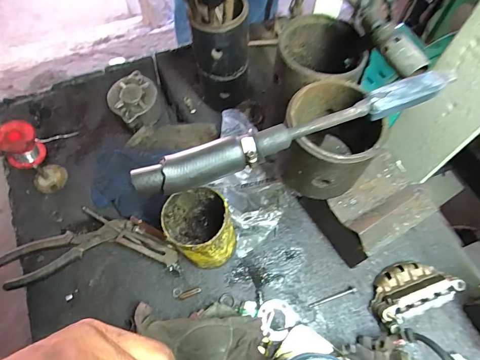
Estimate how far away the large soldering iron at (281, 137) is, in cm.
27.7
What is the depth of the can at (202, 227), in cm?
42.7
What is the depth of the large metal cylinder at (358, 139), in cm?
32.8
